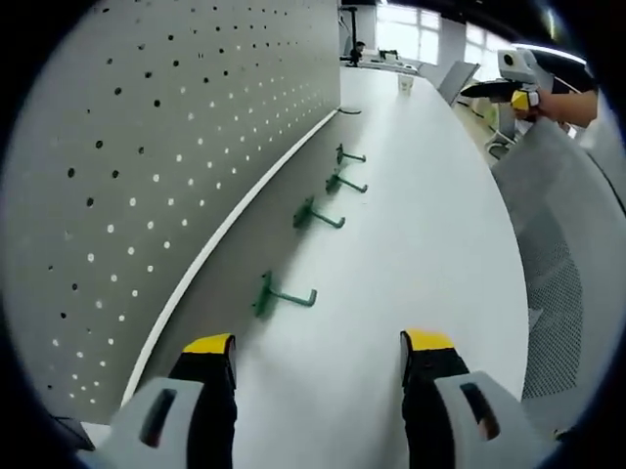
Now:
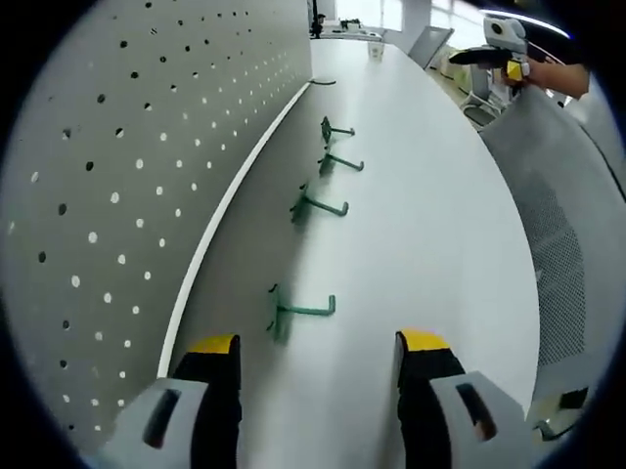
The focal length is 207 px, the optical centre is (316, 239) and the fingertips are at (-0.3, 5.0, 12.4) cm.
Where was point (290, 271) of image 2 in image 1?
[283, 264]
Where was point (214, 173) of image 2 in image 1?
[223, 193]
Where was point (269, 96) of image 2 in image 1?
[294, 120]
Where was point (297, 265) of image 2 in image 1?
[291, 261]
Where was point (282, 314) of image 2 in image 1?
[268, 297]
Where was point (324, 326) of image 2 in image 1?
[302, 314]
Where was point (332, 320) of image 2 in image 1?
[312, 311]
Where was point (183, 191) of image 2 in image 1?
[191, 205]
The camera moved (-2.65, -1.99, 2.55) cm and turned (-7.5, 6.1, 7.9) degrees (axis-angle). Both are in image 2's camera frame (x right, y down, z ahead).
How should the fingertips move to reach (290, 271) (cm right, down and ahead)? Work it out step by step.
Match in image 1: (283, 264)
Lens distortion: small
Corrected for the turn = (283, 264) rotated by (7.5, -6.1, -7.9) degrees = (262, 243)
Parallax in x = 262 - 290 = -28 px
Pixels from centre = 262 - 316 = -54 px
Depth = (focal length × move right - pixels from centre × move ahead) / parallax = (207 × (-2.65) - (-54) × 2.55) / (-28) = (-548.55 - (-137.7)) / (-28) = -410.85 / (-28) = 14.7 cm
Right of the camera = (x - centre x) × depth / focal length = (290 - 316) × 14.7 / 207 = -1.8 cm
Down from the camera = (y - centre y) × depth / focal length = (271 - 239) × 14.7 / 207 = 2.3 cm
From the fingertips = (right, down, depth) - fingertips = (-1.8, 2.3, 14.7) - (-0.3, 5.0, 12.4) = (-1.5, -2.7, 2.3) cm
Would closing now pinch that exact spot? no
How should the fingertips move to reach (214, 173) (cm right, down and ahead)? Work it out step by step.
Match in image 1: (223, 193)
Lens distortion: too large to triangulate
Depth ≈ 16.5 cm
Right of the camera ≈ -9.2 cm
Down from the camera ≈ -6.0 cm
From the fingertips = (right, down, depth) - fingertips = (-9.2, -6.0, 16.5) - (-0.3, 5.0, 12.4) = (-8.9, -11.0, 4.1) cm
Would closing now pinch that exact spot? no
